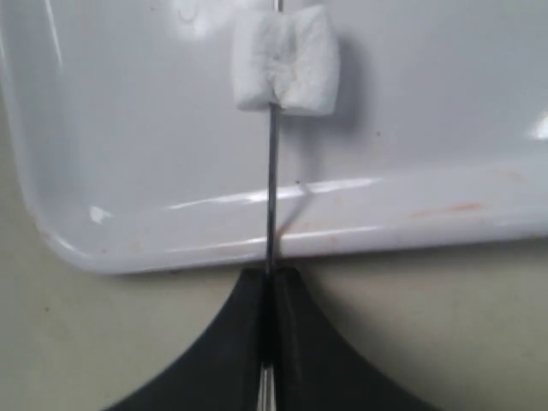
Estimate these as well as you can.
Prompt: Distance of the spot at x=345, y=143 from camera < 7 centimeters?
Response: no

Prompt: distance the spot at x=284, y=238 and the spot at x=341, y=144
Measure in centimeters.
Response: 2.9 centimeters

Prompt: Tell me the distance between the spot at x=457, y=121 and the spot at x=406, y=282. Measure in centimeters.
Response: 4.3 centimeters

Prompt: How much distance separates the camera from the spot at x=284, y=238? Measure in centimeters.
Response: 11.2 centimeters

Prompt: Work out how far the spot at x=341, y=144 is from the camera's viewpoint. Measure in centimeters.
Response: 11.2 centimeters

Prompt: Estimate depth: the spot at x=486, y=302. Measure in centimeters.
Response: 10.6 centimeters

